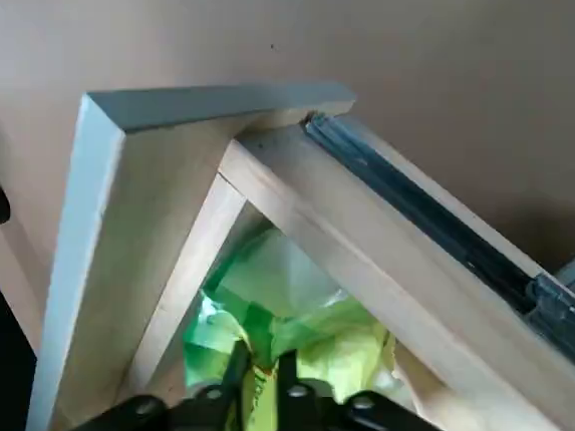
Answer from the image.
**Question:** please estimate depth for the green-yellow tissue at x=297, y=321
**Answer:** approximately 0.160 meters

**Question:** Which one is closer up, the point at x=164, y=350 or the point at x=572, y=258?
**Answer:** the point at x=164, y=350

**Question:** Give me the depth of the point at x=262, y=95.
**Answer:** approximately 0.144 meters

